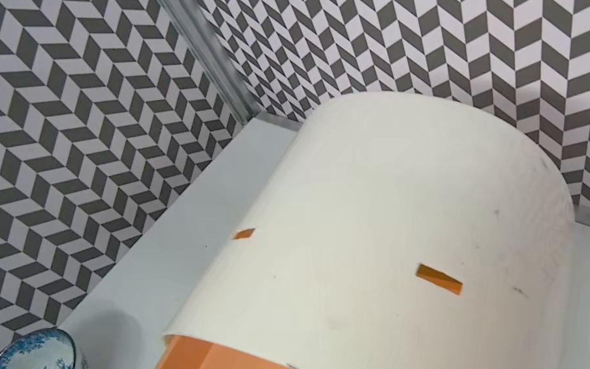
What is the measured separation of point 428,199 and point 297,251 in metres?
0.069

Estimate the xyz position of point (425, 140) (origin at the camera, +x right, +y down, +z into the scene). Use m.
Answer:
(0.074, -0.023, 0.234)

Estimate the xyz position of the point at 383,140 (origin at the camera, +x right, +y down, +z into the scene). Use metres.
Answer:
(0.051, -0.023, 0.240)

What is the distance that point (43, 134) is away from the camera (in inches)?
23.64

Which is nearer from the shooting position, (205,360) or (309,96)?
(205,360)

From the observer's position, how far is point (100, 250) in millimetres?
683

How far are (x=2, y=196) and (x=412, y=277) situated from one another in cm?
54.9

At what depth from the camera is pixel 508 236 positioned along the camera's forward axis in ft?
0.684

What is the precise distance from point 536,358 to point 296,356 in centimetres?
12.0

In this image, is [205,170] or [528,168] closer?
[528,168]

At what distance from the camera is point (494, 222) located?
0.210 m

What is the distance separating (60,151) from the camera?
61.7 centimetres

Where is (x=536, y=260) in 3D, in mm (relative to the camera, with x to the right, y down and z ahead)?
(130, 39, 213)

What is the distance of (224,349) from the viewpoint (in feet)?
0.929

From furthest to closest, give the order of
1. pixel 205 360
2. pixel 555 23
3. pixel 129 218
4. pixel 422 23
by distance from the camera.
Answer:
pixel 129 218 → pixel 422 23 → pixel 555 23 → pixel 205 360

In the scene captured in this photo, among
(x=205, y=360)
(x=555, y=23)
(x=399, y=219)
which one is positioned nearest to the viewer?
(x=399, y=219)

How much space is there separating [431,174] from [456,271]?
0.051 metres

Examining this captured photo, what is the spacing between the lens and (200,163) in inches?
29.68

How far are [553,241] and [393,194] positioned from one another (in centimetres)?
10.0

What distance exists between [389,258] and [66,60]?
1.725 ft

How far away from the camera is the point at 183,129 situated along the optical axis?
2.365 ft

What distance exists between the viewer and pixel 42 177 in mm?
612
